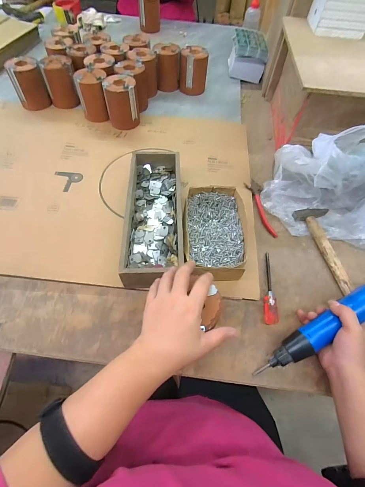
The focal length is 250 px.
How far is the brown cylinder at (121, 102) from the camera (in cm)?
62.9
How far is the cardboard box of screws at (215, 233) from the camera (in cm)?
46.3
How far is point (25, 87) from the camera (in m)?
0.61
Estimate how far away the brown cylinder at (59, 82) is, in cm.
66.3
